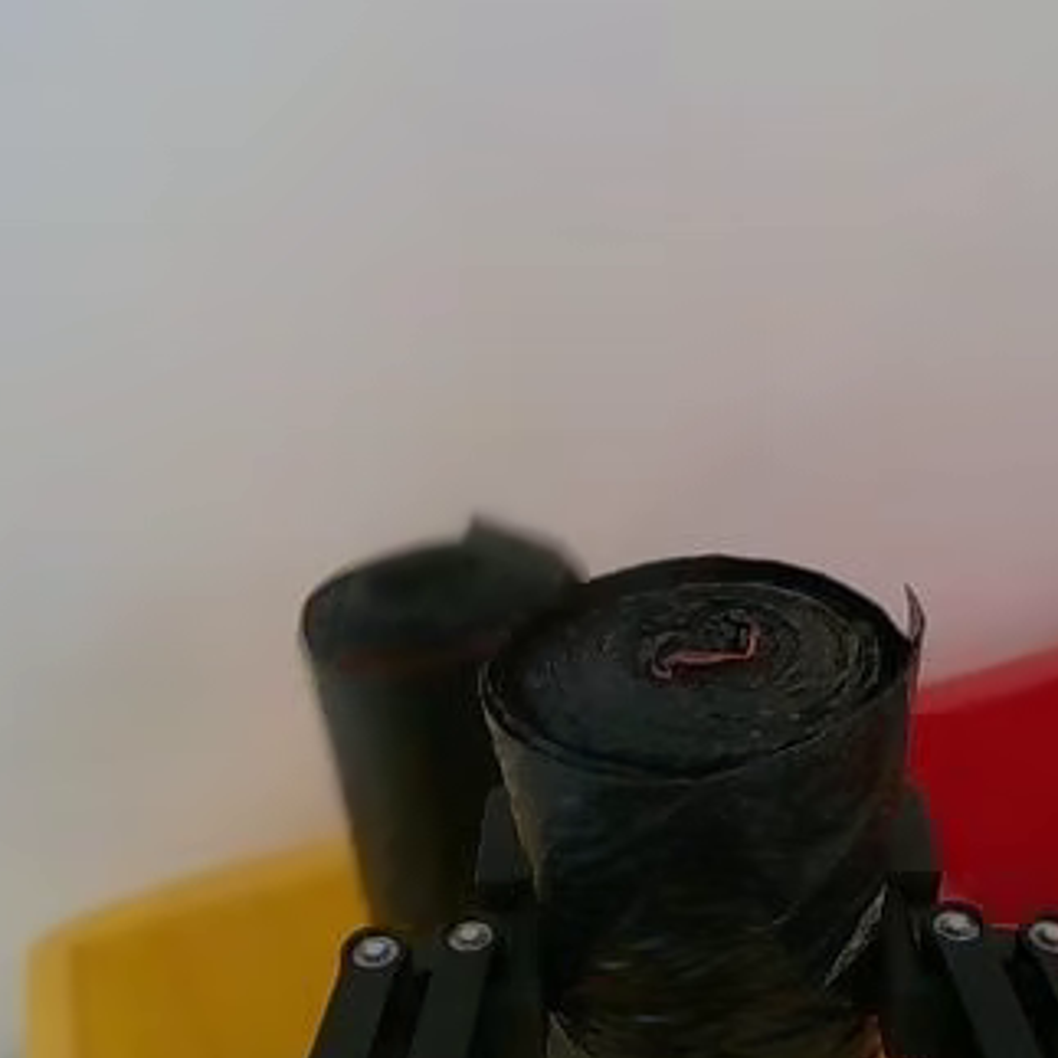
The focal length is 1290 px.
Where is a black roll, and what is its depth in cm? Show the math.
Location: (702, 718)
Endpoints: (523, 839), (887, 826)
Apparent size = √((887 - 523)² + (839 - 826)²) = 364 px
Real size ≈ 4.2 cm
Depth = focal length · real size / apparent size = 1290 · 4.2 / 364 = 14.9 cm
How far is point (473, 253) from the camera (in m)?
0.30
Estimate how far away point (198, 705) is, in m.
0.32
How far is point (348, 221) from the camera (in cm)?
28.2
